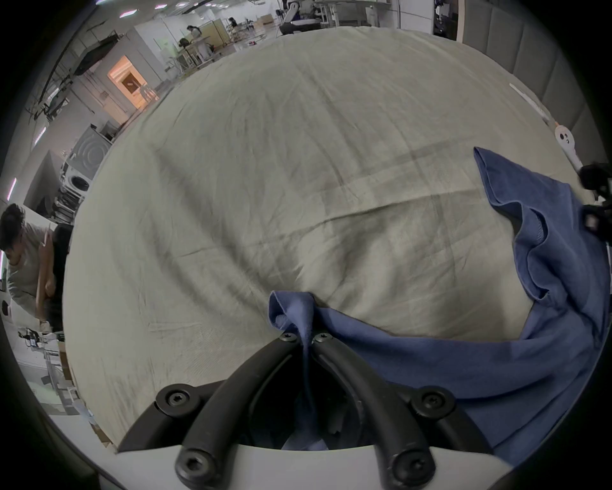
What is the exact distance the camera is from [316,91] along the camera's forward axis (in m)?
0.128

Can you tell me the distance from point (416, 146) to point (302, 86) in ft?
0.416

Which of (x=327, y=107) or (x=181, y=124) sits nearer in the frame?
(x=327, y=107)

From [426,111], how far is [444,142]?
0.039 metres

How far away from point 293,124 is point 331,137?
3.5 cm

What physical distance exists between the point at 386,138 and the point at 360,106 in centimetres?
4.4

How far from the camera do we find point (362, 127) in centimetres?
10.4

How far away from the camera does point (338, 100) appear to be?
0.118m

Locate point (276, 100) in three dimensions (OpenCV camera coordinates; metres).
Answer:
(-0.027, -0.135, 0.133)

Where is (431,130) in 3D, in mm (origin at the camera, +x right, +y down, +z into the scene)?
(92, -85, 95)

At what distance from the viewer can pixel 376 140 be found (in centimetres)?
9.9

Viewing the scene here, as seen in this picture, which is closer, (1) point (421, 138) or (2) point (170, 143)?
(1) point (421, 138)

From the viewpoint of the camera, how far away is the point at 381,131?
0.330ft

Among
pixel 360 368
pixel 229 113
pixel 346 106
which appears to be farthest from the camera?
pixel 229 113

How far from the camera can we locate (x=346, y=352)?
0.244ft

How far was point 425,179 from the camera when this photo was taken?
3.59 inches

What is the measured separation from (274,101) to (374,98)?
9.0cm

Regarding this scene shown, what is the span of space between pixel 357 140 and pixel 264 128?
7.5cm

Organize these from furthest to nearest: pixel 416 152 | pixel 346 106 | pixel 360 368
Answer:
pixel 346 106 → pixel 416 152 → pixel 360 368

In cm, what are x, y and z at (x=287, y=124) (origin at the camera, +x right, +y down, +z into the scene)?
(-1.5, -9.3, 11.9)

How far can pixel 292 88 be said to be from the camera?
13.7 cm

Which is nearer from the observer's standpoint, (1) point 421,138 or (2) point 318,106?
(1) point 421,138

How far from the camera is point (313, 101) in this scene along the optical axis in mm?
122
